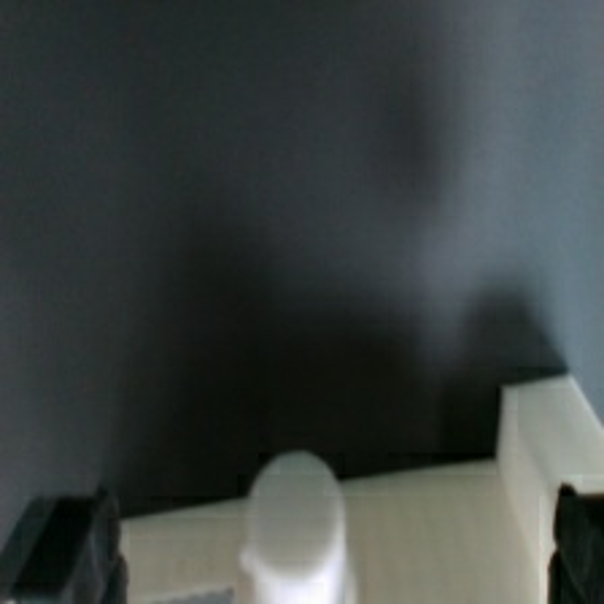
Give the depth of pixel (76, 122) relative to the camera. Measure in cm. 9.3 cm
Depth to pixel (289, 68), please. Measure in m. 0.093 m
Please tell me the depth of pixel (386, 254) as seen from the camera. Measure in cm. 10.8 cm
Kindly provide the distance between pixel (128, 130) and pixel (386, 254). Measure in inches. 2.5 in
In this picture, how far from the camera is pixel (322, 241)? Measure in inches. 4.2 in
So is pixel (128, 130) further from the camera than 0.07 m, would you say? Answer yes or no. yes
